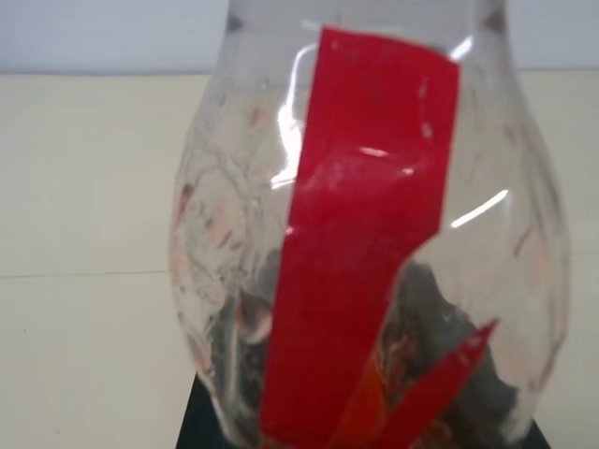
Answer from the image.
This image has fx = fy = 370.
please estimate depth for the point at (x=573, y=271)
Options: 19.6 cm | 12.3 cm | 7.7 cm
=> 19.6 cm
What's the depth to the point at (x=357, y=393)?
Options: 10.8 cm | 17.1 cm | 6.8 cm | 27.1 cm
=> 6.8 cm
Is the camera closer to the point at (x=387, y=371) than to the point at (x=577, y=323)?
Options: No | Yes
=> Yes
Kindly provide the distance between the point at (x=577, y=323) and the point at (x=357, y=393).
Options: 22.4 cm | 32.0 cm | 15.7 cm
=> 15.7 cm
